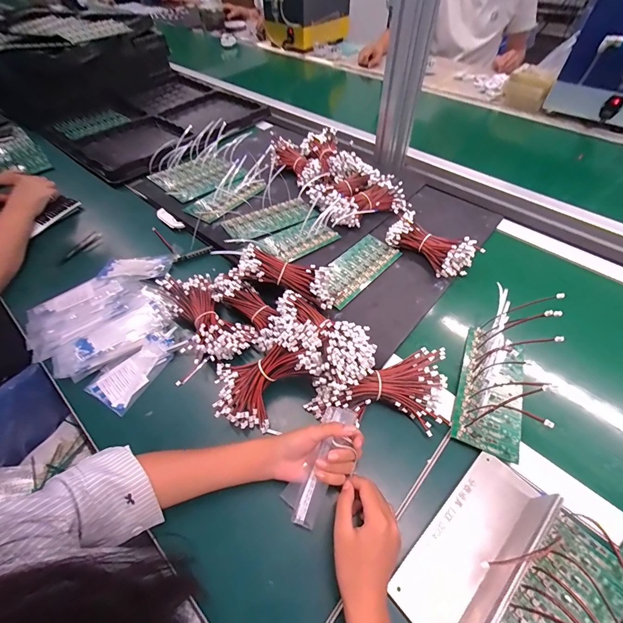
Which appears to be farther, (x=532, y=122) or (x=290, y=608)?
(x=532, y=122)

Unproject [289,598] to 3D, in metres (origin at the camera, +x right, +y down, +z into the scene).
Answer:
(-0.023, 0.302, 0.330)

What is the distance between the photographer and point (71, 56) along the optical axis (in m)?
0.897

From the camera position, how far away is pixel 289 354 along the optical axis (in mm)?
425

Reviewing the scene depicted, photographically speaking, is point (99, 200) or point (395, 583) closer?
point (395, 583)

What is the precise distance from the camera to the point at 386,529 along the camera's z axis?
318 millimetres

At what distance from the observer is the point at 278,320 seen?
1.528ft

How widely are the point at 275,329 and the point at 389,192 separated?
16.19 inches

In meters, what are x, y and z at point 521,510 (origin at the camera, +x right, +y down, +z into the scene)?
(0.241, 0.229, 0.360)

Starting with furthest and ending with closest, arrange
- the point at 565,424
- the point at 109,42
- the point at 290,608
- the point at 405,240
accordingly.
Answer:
1. the point at 109,42
2. the point at 405,240
3. the point at 565,424
4. the point at 290,608

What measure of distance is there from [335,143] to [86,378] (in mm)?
739

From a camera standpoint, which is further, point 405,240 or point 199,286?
point 405,240

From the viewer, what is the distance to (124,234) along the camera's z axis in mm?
656

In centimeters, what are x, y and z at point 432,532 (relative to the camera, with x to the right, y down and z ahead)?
(13.7, 24.9, 35.3)

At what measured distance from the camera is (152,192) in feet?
2.347

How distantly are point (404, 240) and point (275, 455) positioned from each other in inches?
17.58

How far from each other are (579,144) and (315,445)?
119.2 cm

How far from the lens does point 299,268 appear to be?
0.507 meters

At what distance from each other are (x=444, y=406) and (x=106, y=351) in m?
0.527

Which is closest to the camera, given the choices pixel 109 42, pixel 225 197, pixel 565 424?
pixel 565 424

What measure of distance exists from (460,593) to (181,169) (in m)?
0.929

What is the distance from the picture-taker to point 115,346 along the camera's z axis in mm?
492

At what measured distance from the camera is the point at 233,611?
1.063 feet
